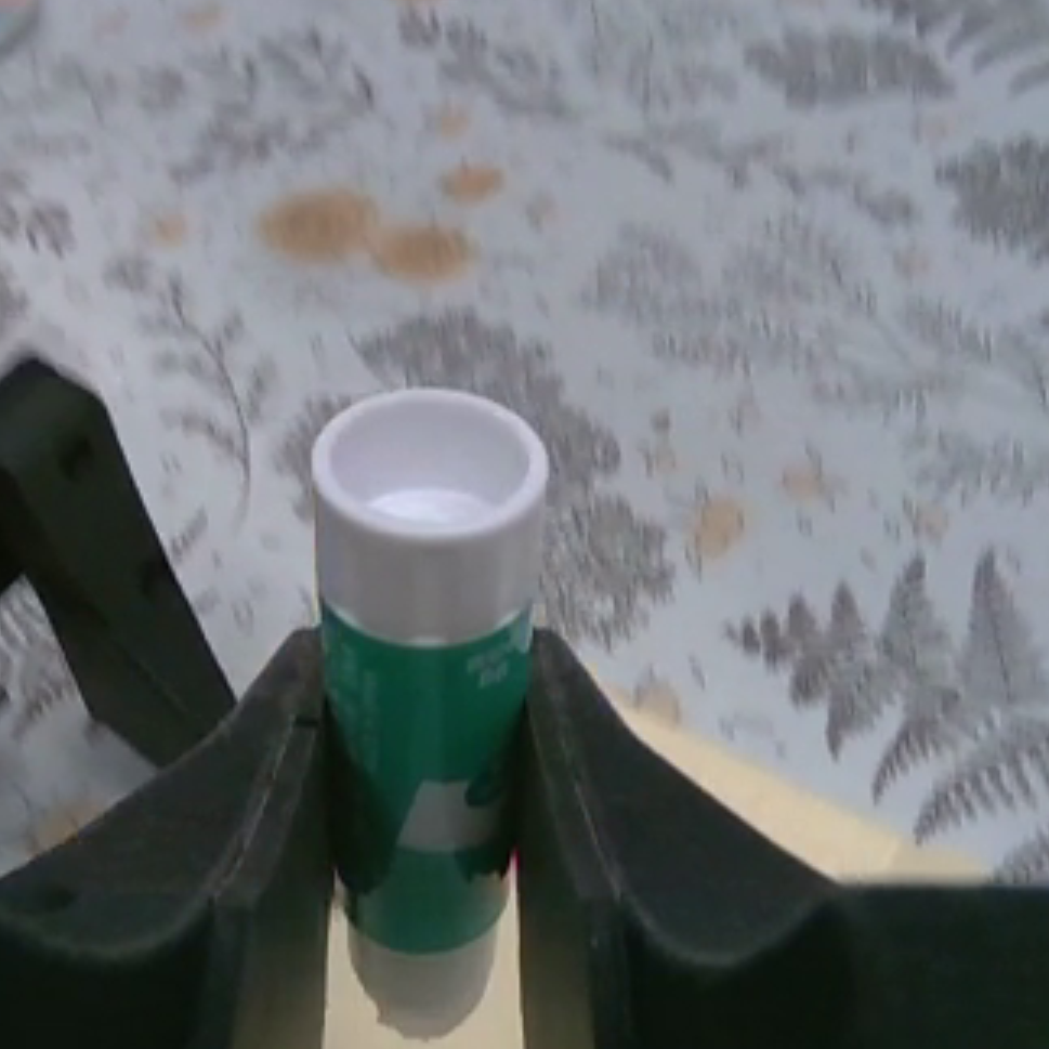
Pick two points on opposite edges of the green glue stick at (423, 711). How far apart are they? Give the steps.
True size: about 1.7 cm
Opposite edges: (332, 711), (521, 711)
Size in pixels = 521 - 332 = 189 px
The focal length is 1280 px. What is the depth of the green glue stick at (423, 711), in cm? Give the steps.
Depth = focal length * true size / size in pixels = 1280 * 1.7 / 189 = 11.5 cm
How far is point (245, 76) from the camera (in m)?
0.493
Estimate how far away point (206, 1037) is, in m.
0.062
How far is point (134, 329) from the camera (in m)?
0.403
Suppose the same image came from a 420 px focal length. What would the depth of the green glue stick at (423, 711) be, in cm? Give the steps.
Depth = focal length * true size / size in pixels = 420 * 1.7 / 189 = 3.8 cm
